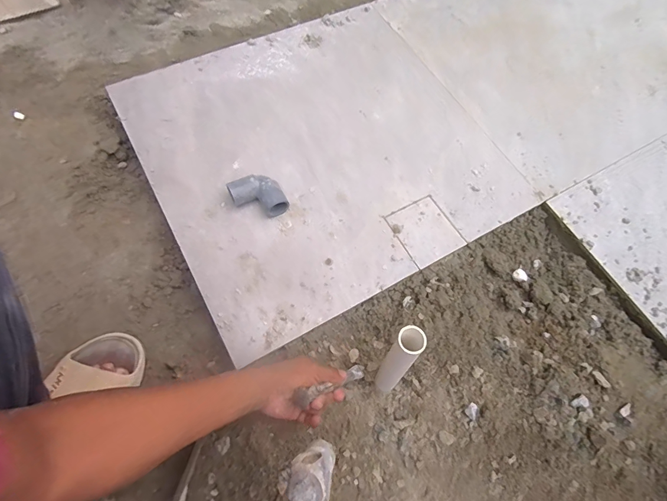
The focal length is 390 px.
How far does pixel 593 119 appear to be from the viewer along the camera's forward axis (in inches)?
30.61

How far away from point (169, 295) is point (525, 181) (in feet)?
2.141

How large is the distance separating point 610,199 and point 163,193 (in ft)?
2.586

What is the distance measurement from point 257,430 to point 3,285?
0.355m

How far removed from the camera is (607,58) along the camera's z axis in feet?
2.813

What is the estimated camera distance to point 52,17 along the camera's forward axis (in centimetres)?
88.0

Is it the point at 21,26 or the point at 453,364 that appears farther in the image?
the point at 21,26

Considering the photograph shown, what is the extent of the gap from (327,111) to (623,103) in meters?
0.615

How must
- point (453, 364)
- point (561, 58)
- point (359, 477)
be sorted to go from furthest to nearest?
point (561, 58) > point (453, 364) > point (359, 477)

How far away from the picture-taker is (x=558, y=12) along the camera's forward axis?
904 millimetres

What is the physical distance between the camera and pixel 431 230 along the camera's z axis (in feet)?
2.157

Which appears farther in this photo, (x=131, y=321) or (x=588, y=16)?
(x=588, y=16)

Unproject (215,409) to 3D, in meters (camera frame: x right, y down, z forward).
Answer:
(-0.128, 0.173, 0.422)

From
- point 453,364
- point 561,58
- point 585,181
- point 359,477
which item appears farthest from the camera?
point 561,58

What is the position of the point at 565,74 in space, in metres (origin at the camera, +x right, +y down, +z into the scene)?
(0.495, -0.377, 0.828)

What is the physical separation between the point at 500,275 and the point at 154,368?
567 millimetres

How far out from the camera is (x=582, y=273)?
2.124 feet

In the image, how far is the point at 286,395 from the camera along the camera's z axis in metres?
0.488

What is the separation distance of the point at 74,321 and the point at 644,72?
1.215 metres

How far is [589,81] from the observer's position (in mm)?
823

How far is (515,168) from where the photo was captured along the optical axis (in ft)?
2.350

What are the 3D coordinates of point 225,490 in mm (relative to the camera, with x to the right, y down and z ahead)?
(-142, 316, 510)

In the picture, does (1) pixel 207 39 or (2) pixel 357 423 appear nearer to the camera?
(2) pixel 357 423
